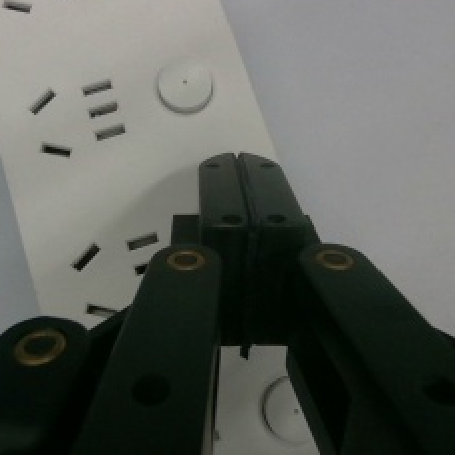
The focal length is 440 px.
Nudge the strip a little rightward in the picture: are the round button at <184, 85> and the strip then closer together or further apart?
closer together
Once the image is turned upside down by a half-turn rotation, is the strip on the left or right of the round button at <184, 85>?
right
